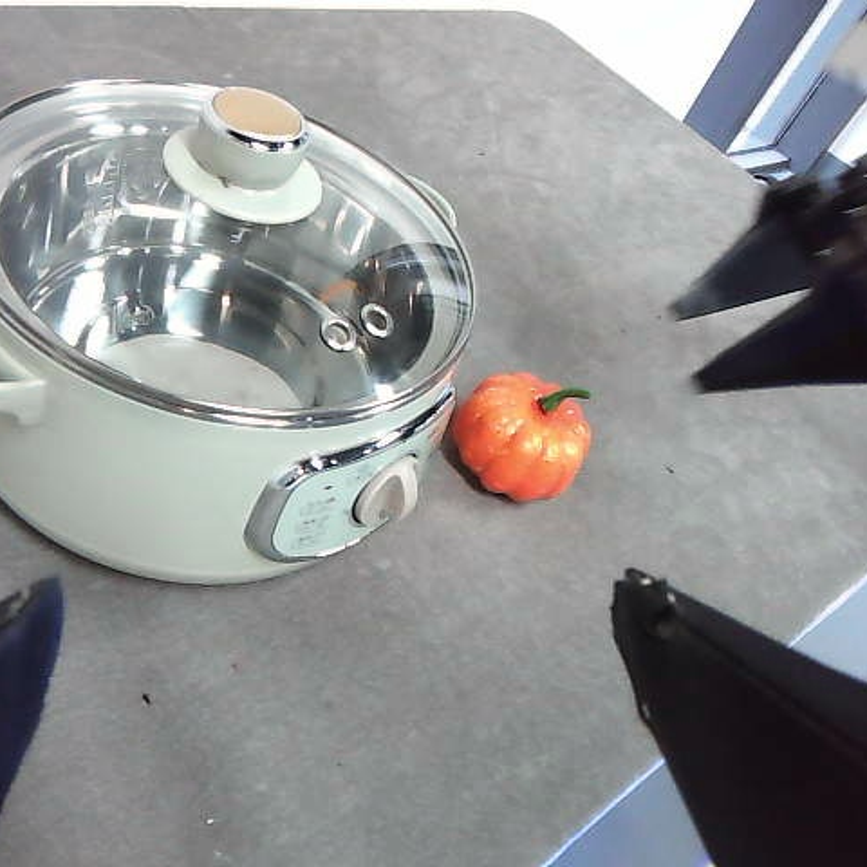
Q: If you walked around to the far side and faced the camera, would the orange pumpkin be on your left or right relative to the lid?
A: left
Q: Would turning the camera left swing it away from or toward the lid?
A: toward
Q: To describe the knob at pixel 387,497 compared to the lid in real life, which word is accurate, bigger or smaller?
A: smaller
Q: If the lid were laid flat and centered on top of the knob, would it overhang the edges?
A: yes
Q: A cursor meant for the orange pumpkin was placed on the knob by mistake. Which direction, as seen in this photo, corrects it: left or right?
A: right
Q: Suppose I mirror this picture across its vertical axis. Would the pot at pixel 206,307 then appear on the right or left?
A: right
